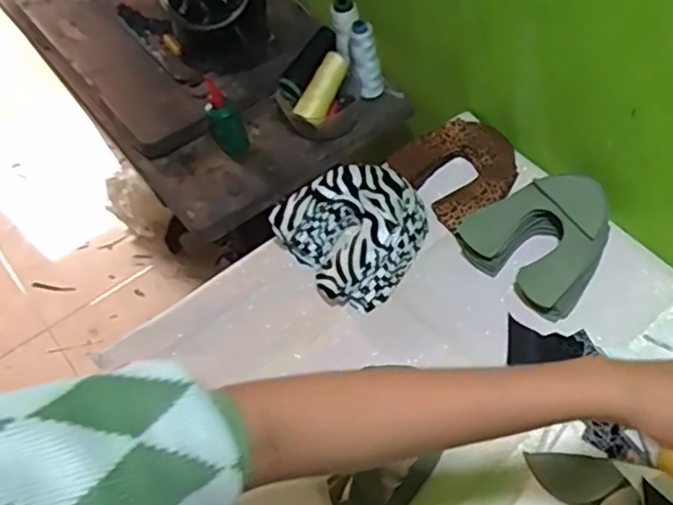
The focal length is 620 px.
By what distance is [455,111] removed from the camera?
973 millimetres

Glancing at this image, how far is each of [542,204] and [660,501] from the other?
38.1cm

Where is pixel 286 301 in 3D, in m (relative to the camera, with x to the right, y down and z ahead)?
(-0.058, 0.064, 0.789)

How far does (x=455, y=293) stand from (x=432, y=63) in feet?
1.243

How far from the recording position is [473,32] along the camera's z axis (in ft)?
2.771

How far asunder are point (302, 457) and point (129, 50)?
0.941m

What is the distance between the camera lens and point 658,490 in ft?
1.801

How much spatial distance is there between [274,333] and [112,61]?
0.502 metres

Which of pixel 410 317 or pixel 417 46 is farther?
pixel 417 46

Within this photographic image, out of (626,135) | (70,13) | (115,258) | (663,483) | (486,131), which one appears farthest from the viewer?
(115,258)

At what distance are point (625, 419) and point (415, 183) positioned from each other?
0.578m

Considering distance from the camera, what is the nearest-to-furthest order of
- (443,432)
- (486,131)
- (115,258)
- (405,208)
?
(443,432) < (405,208) < (486,131) < (115,258)

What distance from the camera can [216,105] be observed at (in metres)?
0.928

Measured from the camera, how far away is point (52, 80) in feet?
7.737

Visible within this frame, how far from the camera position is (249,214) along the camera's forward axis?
923 mm

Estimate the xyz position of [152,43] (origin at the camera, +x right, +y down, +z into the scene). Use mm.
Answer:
(-284, -328, 1116)

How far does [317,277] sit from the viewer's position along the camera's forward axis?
2.591 ft

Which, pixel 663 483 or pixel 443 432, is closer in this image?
pixel 443 432

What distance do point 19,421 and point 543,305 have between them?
0.579m

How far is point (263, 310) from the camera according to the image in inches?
31.01

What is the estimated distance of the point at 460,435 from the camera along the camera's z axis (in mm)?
340

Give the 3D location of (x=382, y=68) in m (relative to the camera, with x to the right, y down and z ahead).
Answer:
(0.078, -0.281, 1.008)

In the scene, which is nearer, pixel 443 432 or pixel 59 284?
pixel 443 432
